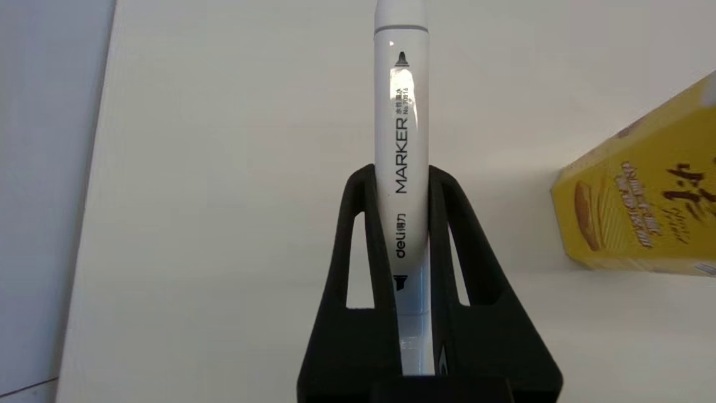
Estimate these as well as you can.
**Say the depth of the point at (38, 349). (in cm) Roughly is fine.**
Approx. 26 centimetres

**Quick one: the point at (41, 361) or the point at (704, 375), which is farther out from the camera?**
The point at (41, 361)

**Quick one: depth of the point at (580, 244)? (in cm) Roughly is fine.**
Approx. 20 centimetres

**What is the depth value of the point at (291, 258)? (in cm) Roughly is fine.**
Approx. 26 centimetres

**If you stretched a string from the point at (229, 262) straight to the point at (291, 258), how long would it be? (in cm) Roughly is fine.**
Approx. 4 centimetres

